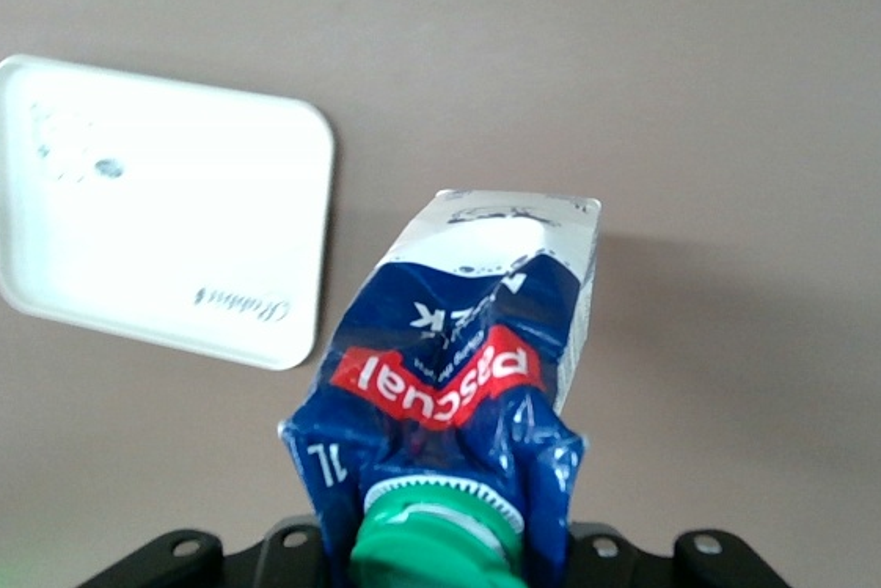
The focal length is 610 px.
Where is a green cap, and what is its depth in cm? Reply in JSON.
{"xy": [437, 557], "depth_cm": 10.5}
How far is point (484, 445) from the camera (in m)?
0.116
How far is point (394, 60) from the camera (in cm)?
45.4
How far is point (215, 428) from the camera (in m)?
0.553
